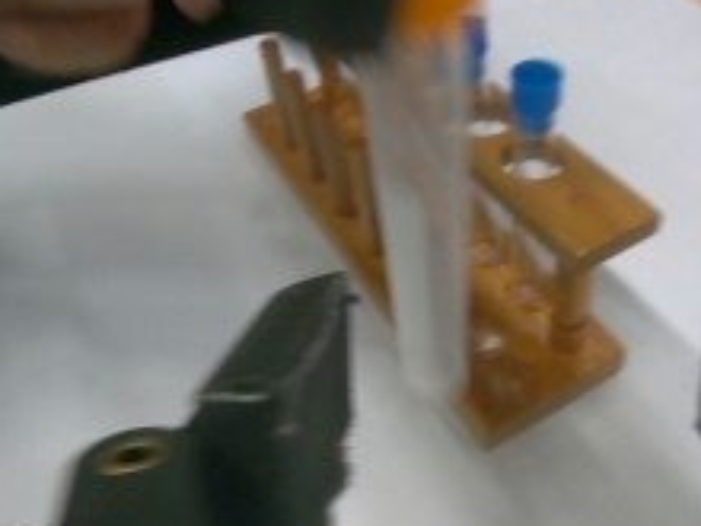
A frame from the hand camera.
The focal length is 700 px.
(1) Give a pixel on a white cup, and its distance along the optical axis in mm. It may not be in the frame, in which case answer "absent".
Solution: absent
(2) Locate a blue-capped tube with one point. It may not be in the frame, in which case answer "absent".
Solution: [530, 87]
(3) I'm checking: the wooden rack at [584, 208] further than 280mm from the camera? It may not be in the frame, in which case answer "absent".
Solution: no
